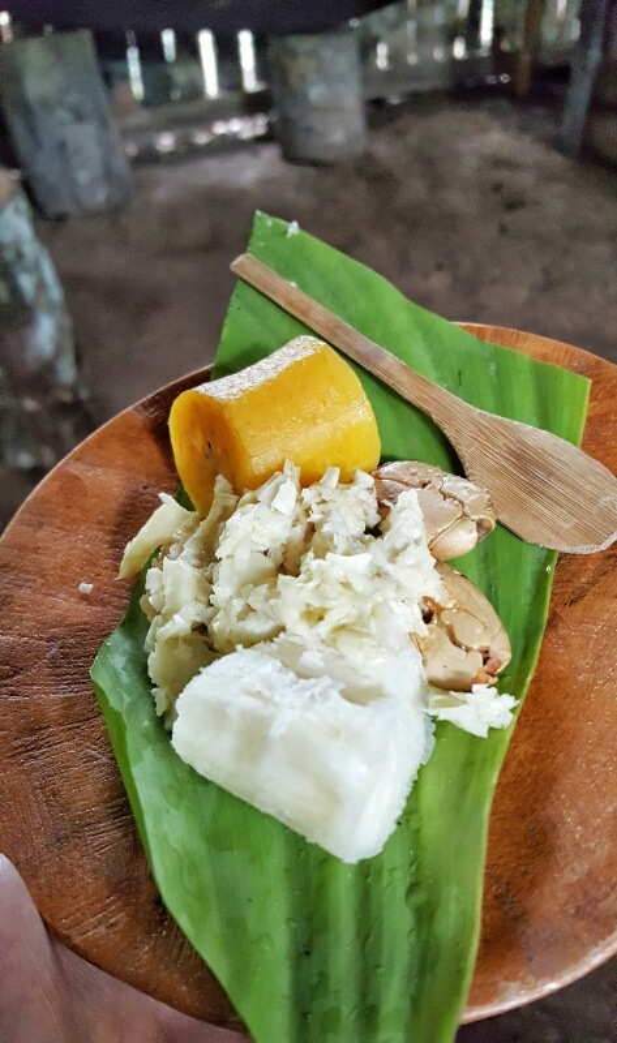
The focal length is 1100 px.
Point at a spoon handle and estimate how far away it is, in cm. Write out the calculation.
Pixel: (351, 342)
Edges: (236, 258), (471, 410)
Size in pixels = √((471 - 236)² + (410 - 258)²) = 280 px
Physical size ≈ 10.3 cm
Distance = focal length × physical size / size in pixels = 1100 × 10.3 / 280 = 40.5 cm
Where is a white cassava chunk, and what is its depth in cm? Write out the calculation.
Pixel: (311, 737)
Edges: (178, 700), (418, 768)
Size in pixels = √((418 - 178)² + (768 - 700)²) = 249 px
Physical size ≈ 6.8 cm
Distance = focal length × physical size / size in pixels = 1100 × 6.8 / 249 = 30.0 cm
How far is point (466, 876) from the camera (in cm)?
29.1
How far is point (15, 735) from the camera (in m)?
0.34
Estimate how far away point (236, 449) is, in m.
0.35
